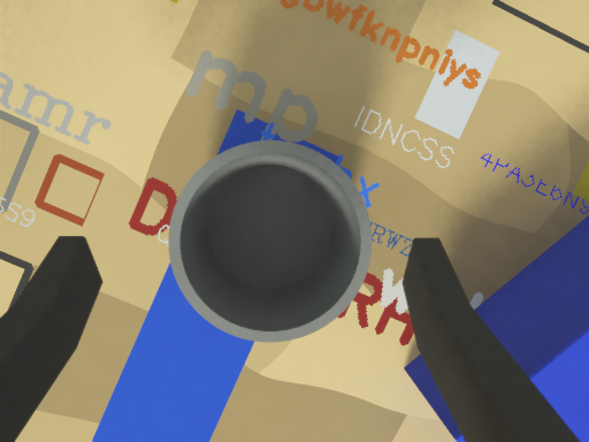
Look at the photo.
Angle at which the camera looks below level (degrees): 84
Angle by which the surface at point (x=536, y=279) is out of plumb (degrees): 0
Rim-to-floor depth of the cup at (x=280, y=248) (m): 0.053
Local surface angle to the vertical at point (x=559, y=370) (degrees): 90
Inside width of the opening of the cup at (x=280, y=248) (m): 0.059
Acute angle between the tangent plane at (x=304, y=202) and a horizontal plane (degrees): 0
